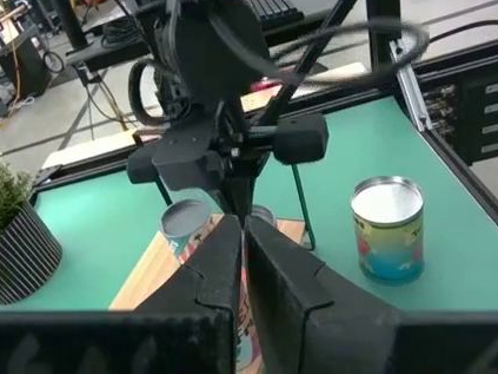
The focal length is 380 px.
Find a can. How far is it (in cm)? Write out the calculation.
Pixel: (387, 196)
Endpoints: (387, 177), (387, 282)
Apparent size = 282 − 177 = 105 px
True size ≈ 11.2 cm
Distance = focal length × true size / apparent size = 380 × 11.2 / 105 = 40.5 cm
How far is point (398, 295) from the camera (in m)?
0.391
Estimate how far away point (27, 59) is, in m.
4.261
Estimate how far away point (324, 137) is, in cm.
29.9
